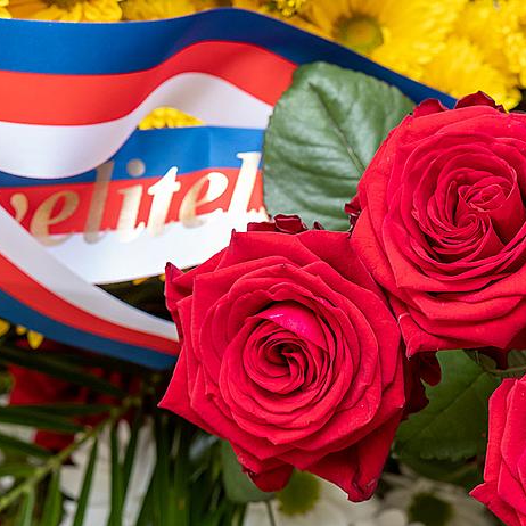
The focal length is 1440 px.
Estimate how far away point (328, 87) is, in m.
0.48
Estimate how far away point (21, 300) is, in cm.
47.0
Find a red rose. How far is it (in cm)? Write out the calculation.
Location: (290, 358)
Opposite edges: (222, 251), (372, 492)
Apparent size = √((372 − 222)² + (492 − 251)²) = 284 px
Physical size ≈ 7.8 cm
Distance = focal length × physical size ÷ apparent size = 1440 × 7.8 ÷ 284 = 39.5 cm
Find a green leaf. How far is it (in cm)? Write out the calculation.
Location: (326, 140)
Opposite edges: (286, 213), (361, 74)
Apparent size = √((361 − 286)² + (213 − 74)²) = 158 px
Physical size ≈ 5.2 cm
Distance = focal length × physical size ÷ apparent size = 1440 × 5.2 ÷ 158 = 47.4 cm
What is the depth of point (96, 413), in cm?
56.6
